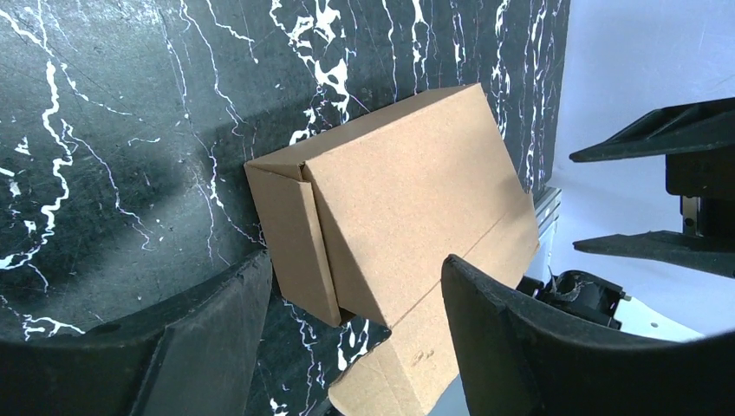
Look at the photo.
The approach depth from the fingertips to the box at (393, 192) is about 2.1 in.
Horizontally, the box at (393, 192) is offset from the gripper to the right.
